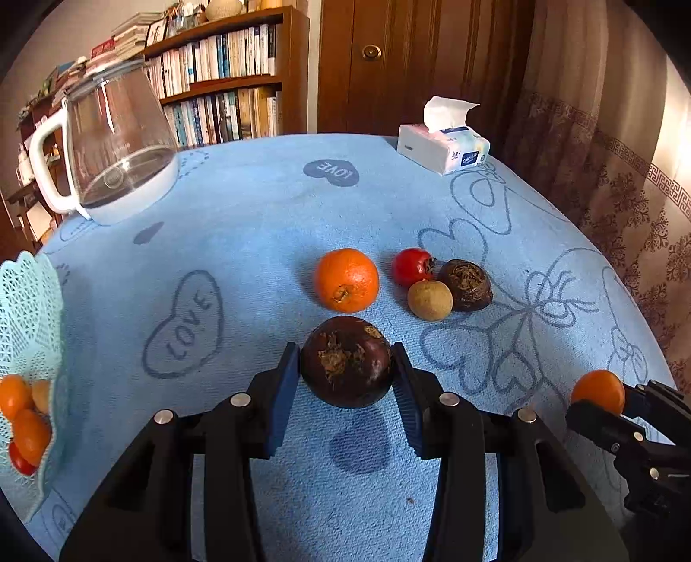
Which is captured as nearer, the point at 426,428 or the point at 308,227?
the point at 426,428

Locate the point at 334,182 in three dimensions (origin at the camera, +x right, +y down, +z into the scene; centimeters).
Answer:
(-0.9, -11.0, 27.6)

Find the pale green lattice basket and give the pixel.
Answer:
[26,311]

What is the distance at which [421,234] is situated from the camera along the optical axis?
221mm

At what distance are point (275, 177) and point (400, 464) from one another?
29.2cm

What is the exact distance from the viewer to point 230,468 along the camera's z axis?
0.049m

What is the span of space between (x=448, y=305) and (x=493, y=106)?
1133 millimetres

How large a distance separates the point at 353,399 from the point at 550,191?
90.4 centimetres

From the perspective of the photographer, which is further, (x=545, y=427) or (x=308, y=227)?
(x=308, y=227)

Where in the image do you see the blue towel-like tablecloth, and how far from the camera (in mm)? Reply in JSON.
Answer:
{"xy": [259, 225], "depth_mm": 216}

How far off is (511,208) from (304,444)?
0.334m

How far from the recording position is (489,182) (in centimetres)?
32.1

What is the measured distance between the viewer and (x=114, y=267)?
170 millimetres

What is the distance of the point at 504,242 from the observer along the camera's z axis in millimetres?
228

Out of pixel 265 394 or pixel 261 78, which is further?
pixel 261 78

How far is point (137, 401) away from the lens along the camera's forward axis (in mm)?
109

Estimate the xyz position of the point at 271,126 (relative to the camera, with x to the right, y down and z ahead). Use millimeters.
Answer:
(-266, -577, 834)

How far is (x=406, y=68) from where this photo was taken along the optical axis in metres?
0.762

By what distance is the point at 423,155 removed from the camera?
0.328m

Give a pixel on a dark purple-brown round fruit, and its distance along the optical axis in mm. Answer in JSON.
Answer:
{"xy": [347, 362], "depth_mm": 105}
